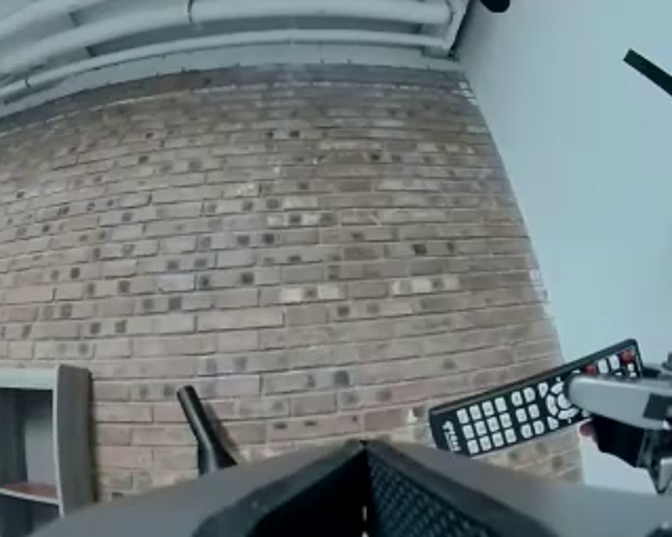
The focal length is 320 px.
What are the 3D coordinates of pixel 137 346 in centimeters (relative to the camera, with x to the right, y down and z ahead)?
(-52.9, 20.2, 76.7)

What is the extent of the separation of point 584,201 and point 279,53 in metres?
1.301

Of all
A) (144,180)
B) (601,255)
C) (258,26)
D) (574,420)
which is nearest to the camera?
(574,420)

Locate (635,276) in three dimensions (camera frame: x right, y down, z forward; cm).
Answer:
(74.2, 1.4, 60.4)

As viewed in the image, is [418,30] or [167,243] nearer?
[167,243]

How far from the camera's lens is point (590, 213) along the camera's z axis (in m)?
0.735

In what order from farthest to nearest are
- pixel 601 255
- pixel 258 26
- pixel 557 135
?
pixel 258 26 > pixel 557 135 > pixel 601 255

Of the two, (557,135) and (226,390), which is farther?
(557,135)

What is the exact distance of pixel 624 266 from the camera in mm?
634

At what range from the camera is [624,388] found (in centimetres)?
16.9

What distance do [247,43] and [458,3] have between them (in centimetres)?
85.1

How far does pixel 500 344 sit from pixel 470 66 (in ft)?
4.041

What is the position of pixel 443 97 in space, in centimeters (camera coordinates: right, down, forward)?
(44.4, -72.9, 121.6)

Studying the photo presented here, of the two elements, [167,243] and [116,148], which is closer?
[167,243]

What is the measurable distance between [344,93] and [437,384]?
109.7cm

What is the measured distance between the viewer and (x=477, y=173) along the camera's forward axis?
106.3 cm

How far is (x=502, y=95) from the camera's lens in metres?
1.067

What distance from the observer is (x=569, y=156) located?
2.598ft

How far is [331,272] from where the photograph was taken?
2.885 ft

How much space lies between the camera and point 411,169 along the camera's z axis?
1.042 metres

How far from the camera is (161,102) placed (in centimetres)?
111.1

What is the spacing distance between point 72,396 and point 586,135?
5.057 feet

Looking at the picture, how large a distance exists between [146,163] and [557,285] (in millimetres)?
1409
